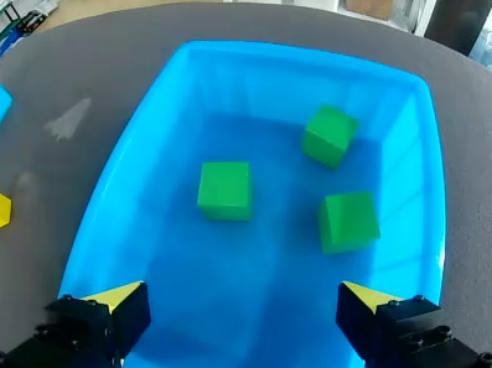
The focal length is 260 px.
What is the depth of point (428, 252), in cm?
10.1
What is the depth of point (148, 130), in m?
0.149
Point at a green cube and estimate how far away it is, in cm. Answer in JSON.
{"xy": [226, 190], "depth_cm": 15.3}
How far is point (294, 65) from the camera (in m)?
0.151
